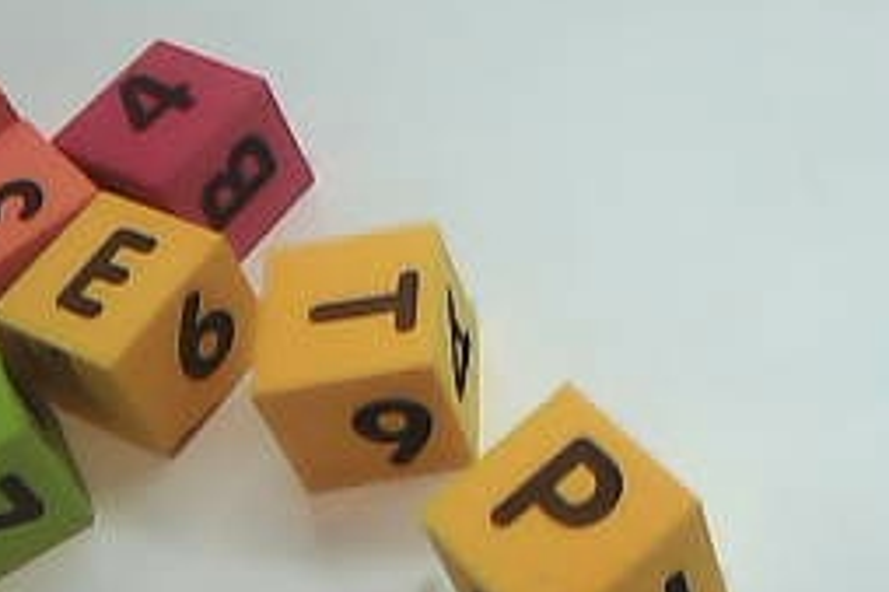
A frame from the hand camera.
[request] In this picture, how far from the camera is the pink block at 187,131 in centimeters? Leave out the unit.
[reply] 49.8
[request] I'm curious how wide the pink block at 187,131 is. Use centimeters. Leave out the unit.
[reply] 6.9
